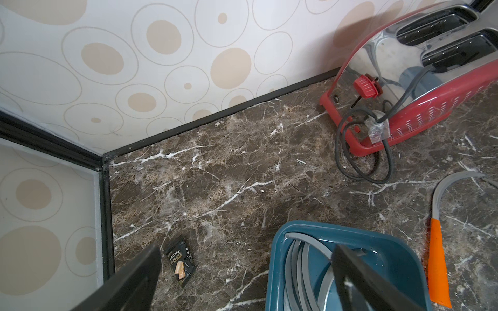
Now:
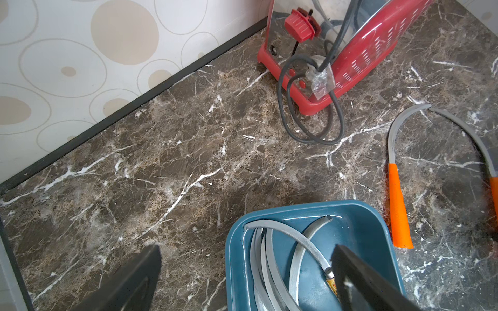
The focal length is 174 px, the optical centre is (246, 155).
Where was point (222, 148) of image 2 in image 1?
[277, 165]
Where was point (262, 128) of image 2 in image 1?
[313, 157]
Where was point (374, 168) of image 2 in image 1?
[415, 218]
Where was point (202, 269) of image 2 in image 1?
[243, 260]
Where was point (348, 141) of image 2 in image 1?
[392, 187]
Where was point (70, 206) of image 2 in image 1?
[155, 178]
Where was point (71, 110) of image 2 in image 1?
[176, 111]
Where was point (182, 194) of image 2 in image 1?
[238, 193]
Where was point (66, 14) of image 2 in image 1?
[204, 53]
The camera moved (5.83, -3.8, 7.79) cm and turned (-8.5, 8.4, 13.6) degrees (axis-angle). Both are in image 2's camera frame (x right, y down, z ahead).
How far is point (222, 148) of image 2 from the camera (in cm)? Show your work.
Match in image 1: (277, 165)
Lens distortion: small
Without the rotation = (277, 165) rotated by (8.5, -8.4, -13.6) degrees = (250, 135)
Shift in x = 250 − 222 = 28 px
Pixels from centre = 250 − 246 = 4 px
Depth = (focal length × move right − pixels from centre × move ahead) / shift = (174 × 5.83 − 4 × 7.79) / 28 = (1014.42 − 31.16) / 28 = 983.26 / 28 = 35.1 cm
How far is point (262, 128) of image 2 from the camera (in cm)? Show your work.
Match in image 1: (313, 157)
Lens distortion: small
Without the rotation = (313, 157) rotated by (8.5, -8.4, -13.6) degrees = (282, 119)
Shift in x = 282 − 262 = 20 px
Pixels from centre = 282 − 246 = 36 px
Depth = (focal length × move right − pixels from centre × move ahead) / shift = (174 × 5.83 − 36 × 7.79) / 20 = (1014.42 − 280.44) / 20 = 733.98 / 20 = 36.7 cm
